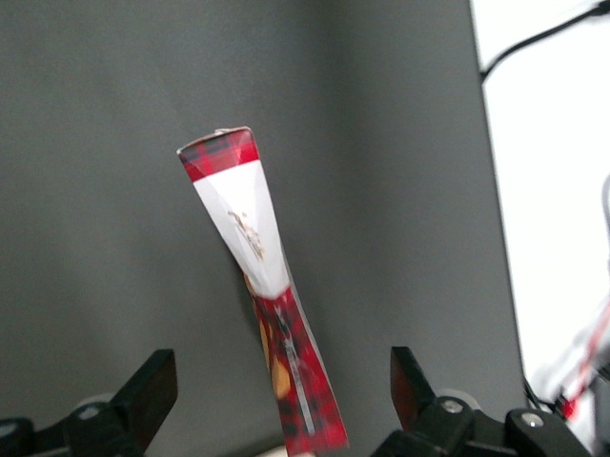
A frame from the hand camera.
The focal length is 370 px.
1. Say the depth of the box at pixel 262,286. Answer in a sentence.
From where the picture was taken, the box at pixel 262,286 is about 20.6 centimeters away.
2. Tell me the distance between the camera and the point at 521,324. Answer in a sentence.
The range from the camera to the point at 521,324 is 36.2 centimeters.
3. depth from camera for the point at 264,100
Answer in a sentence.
The range from the camera to the point at 264,100 is 28.9 centimeters.
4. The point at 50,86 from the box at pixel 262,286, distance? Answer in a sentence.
The estimated distance from the box at pixel 262,286 to the point at 50,86 is 21.9 centimeters.
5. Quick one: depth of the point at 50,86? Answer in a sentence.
The camera sees the point at 50,86 at a depth of 26.6 centimeters.
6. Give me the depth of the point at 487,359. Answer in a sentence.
Looking through the camera, the point at 487,359 is about 36.4 centimeters away.
